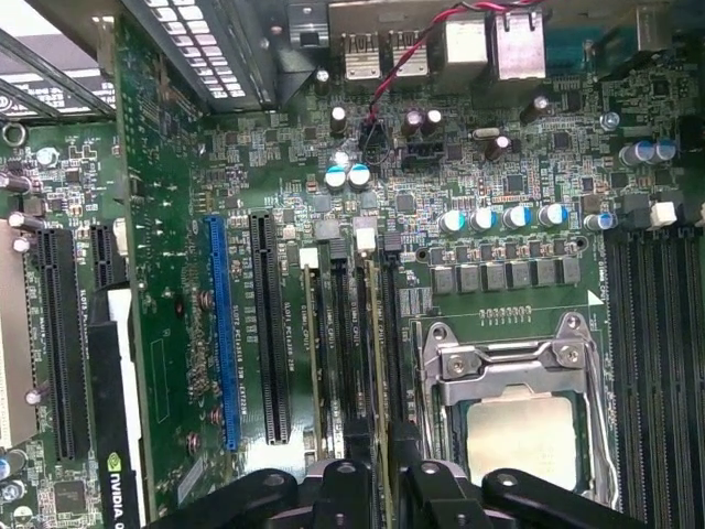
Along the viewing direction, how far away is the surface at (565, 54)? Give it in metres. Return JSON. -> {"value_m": 0.172}
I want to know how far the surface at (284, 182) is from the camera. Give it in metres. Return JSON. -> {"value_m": 0.177}
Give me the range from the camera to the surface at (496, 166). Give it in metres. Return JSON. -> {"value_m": 0.179}
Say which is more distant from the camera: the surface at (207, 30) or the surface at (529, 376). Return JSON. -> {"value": "surface at (529, 376)"}
